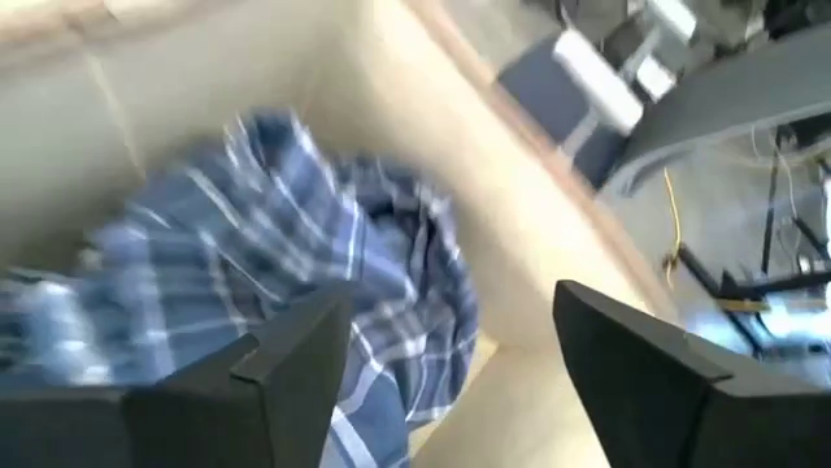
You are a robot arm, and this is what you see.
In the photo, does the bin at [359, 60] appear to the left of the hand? yes
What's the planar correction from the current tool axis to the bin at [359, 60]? left by 46 mm and up by 65 mm
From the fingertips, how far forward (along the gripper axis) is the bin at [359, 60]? 185 mm
